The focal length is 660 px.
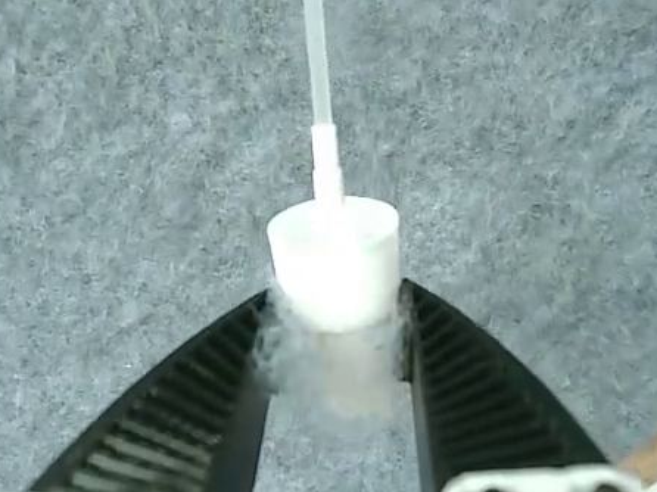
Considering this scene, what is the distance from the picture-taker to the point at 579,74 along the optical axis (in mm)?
172

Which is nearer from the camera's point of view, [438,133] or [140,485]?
[140,485]

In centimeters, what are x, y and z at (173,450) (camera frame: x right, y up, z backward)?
(-2.1, -2.7, -9.1)

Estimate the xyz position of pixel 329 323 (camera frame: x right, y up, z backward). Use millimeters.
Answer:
(0, -14, -118)

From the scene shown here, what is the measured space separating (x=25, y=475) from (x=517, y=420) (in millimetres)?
216

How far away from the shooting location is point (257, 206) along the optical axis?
0.20 metres

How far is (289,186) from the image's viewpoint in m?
0.19

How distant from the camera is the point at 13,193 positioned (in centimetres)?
20.2

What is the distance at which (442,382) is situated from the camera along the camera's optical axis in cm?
10.3

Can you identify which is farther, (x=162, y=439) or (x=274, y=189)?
(x=274, y=189)

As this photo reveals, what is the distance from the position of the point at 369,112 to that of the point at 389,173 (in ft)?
0.06

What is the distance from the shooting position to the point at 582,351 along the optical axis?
204mm

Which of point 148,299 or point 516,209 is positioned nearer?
point 516,209

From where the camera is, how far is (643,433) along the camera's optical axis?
0.21m

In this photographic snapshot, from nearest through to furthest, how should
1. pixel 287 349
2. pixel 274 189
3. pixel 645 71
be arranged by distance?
pixel 287 349
pixel 645 71
pixel 274 189

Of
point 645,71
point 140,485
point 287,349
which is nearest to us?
point 140,485

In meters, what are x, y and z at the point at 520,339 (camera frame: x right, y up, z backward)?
(0.059, -0.028, -0.204)

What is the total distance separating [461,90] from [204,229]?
8.6 centimetres

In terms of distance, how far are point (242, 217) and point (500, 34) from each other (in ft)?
0.29

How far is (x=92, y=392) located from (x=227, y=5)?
5.43 inches

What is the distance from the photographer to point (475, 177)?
0.18m

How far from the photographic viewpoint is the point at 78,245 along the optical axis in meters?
0.21

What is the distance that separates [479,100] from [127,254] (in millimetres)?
115
